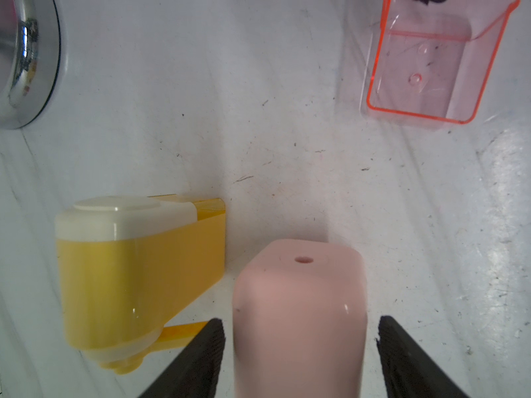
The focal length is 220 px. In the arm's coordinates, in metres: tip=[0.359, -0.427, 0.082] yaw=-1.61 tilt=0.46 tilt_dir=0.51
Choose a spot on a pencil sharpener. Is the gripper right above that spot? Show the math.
Pencil sharpener: at (298, 286)
Spot straight below the gripper: (287, 325)
Error right in the image ≈ 0.008 m
Error up in the image ≈ 0.023 m
Image right, in the arm's axes = (cos(yaw), sin(yaw)) = (cos(-1.61), sin(-1.61)) = (-0.039, -0.999)
Image up, in the arm's axes = (-sin(yaw), cos(yaw)) = (0.999, -0.039)
Move = error right × image right + error up × image up = 0.008 × (-0.039, -0.999) + 0.023 × (0.999, -0.039) = (0.023, -0.009) m
New position = tip + move = (0.359, -0.427) + (0.023, -0.009) = (0.382, -0.436) m
Distance to move = √(0.023² + (-0.009)²) = 0.025 m
Lined up (within 0.02 m)? 0.025 ≥ 0.02, so no
